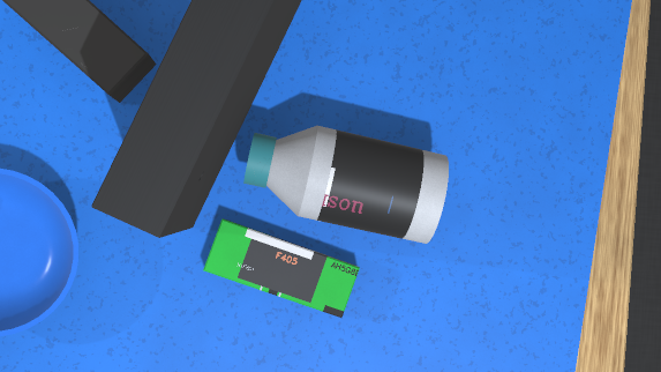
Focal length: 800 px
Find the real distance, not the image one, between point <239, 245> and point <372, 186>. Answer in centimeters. 9.1
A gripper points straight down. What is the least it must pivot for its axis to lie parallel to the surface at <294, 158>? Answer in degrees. 56
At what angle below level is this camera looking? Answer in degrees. 85
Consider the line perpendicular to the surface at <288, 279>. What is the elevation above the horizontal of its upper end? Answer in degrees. 90
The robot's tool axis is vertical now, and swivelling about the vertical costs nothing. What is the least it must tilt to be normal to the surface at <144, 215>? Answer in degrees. 0
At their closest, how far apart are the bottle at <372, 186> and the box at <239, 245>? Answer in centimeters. 1.8
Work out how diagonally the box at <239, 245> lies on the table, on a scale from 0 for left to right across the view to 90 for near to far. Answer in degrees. 20
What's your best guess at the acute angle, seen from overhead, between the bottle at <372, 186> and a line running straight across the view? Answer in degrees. 12
